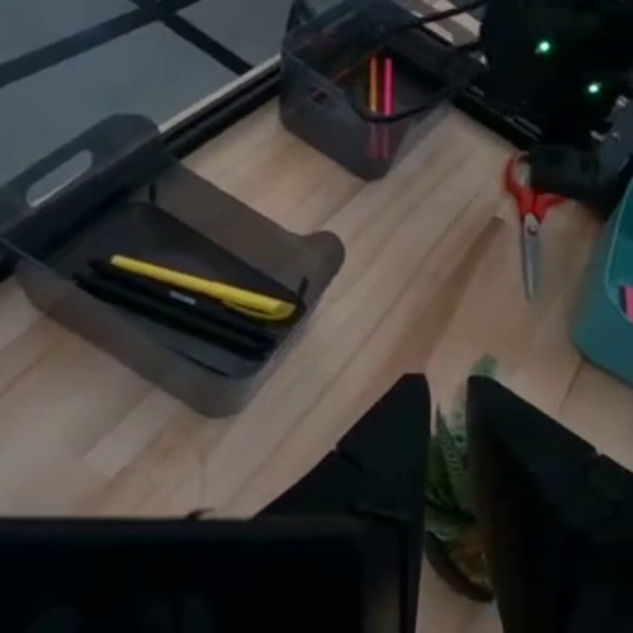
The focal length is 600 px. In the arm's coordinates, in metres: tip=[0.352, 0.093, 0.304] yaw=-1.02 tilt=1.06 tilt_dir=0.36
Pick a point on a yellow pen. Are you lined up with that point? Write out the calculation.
Yellow pen: at (203, 290)
Spot straight below the gripper: below the image
Gap right in the image ≈ -0.074 m
Gap up in the image ≈ 0.232 m
Image right, in the arm's axes = (cos(yaw), sin(yaw)) = (cos(-1.02), sin(-1.02)) = (0.523, -0.852)
Image up, in the arm's axes = (-sin(yaw), cos(yaw)) = (0.852, 0.523)
Move = gap right × image right + gap up × image up = -0.074 × (0.523, -0.852) + 0.232 × (0.852, 0.523) = (0.159, 0.184) m
Goal = tip + move = (0.352, 0.093) + (0.159, 0.184) = (0.511, 0.277) m
Distance to move = √(0.159² + 0.184²) = 0.243 m
Lined up (within 0.02 m)? 0.243 ≥ 0.02, so no
